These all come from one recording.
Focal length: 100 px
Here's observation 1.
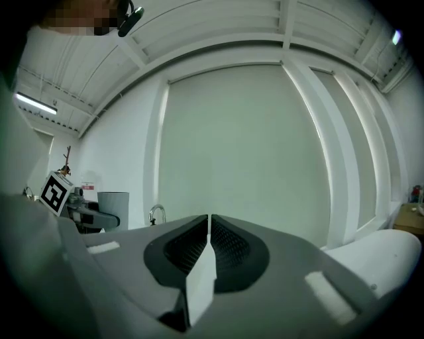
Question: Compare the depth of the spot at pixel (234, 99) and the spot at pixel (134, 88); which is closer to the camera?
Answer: the spot at pixel (234, 99)

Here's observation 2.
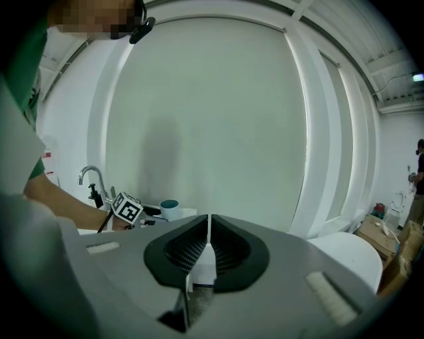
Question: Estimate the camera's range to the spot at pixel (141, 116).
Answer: approx. 48.4 centimeters

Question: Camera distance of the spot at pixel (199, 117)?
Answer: approx. 48.4 centimeters

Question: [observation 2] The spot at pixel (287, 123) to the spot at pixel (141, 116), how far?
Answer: approx. 86.7 centimeters

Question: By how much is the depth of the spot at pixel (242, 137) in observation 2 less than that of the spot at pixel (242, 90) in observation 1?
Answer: 36.7 centimeters

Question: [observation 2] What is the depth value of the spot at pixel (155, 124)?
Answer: approx. 48.8 centimeters

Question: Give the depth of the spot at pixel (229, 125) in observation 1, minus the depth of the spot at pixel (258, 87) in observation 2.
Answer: 34.6 centimeters

